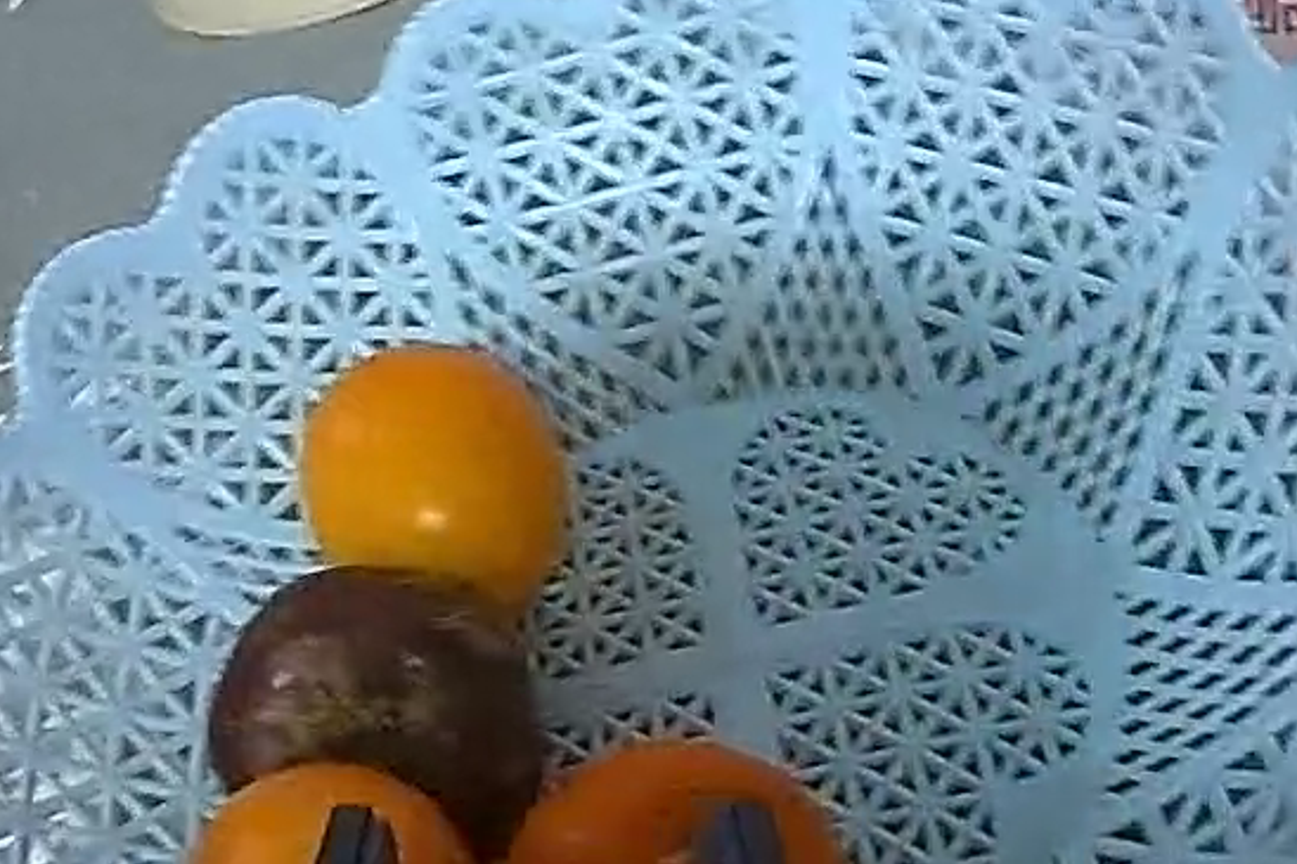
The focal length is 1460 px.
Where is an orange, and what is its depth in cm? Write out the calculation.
Pixel: (424, 458)
Edge pixels: (304, 431), (570, 499)
Size in the image = sqrt((570 - 304)^2 + (499 - 431)^2) = 275 px
Real size ≈ 3.9 cm
Depth = focal length * real size / size in the image = 1460 * 3.9 / 275 = 20.7 cm
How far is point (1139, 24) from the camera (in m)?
0.20
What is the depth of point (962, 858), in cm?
16.9
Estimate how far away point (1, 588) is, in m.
0.19
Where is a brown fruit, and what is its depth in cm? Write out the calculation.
Pixel: (386, 671)
Edge pixels: (232, 652), (541, 742)
Size in the image = sqrt((541 - 232)^2 + (742 - 652)^2) = 322 px
Real size ≈ 4.0 cm
Depth = focal length * real size / size in the image = 1460 * 4.0 / 322 = 18.1 cm
